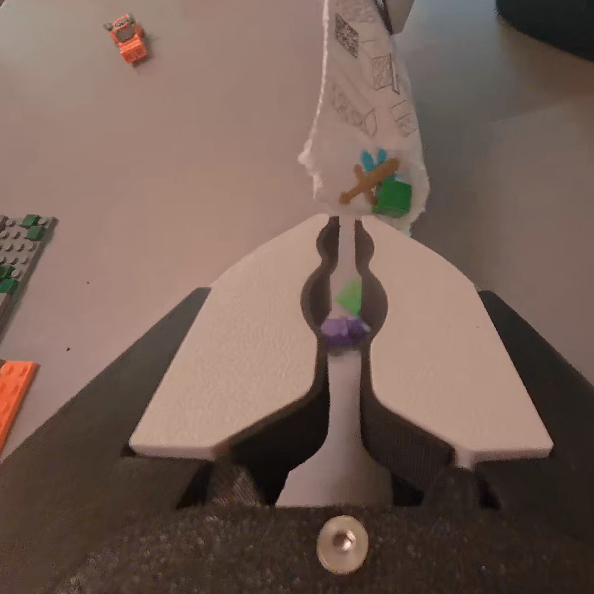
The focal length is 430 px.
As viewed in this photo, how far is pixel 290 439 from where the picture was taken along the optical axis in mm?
73

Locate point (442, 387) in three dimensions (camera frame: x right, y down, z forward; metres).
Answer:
(0.026, 0.015, 0.072)

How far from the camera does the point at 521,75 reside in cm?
18.6

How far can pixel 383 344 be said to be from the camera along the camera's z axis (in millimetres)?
81

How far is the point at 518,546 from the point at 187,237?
199 mm

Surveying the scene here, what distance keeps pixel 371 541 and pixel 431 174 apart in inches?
6.57

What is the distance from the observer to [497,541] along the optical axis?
0.165ft

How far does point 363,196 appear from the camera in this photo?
12.9cm

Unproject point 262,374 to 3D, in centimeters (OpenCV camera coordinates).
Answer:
(-0.5, 1.3, 7.8)

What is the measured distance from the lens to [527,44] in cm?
19.1

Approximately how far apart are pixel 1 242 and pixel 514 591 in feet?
0.968

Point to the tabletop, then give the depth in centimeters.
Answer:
[173,161], 24.8 centimeters

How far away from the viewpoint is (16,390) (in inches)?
8.52

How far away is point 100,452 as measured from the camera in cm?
6.9

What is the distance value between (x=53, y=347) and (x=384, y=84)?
193mm

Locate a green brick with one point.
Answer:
(393, 200)
